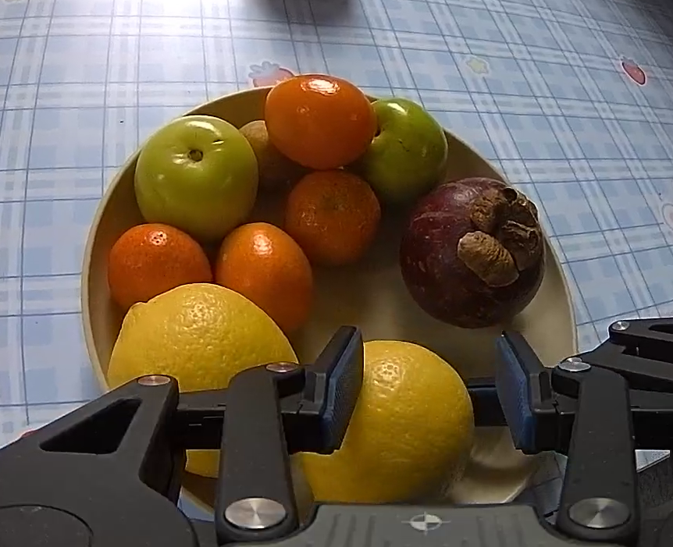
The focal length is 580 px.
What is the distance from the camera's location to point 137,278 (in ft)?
0.61

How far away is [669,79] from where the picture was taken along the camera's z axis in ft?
1.37

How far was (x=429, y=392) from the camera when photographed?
0.16 metres

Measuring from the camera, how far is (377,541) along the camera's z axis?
0.196ft

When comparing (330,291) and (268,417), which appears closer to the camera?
(268,417)

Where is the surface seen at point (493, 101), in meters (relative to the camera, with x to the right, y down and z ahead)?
(0.093, -0.103, 0.332)

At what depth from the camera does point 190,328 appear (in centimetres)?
16.1

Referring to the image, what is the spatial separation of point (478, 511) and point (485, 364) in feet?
0.61

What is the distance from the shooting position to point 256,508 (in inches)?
2.67

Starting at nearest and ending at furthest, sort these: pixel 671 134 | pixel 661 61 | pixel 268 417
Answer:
pixel 268 417 < pixel 671 134 < pixel 661 61

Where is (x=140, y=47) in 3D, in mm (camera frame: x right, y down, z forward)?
(-104, -112, 274)

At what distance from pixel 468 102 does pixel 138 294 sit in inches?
8.84

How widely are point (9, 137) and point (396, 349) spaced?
0.20 m

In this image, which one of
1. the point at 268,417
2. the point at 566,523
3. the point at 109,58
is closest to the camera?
the point at 566,523

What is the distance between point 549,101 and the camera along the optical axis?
13.73 inches

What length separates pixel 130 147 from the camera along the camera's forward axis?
247 mm

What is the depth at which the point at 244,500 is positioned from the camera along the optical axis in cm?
7.0

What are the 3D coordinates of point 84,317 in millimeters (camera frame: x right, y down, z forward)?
(-84, 16, 182)

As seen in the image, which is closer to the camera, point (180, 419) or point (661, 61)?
point (180, 419)

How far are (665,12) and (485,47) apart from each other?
295 millimetres

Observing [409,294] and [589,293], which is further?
[589,293]

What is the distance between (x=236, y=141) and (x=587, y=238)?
201 millimetres

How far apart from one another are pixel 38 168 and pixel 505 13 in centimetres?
33.1
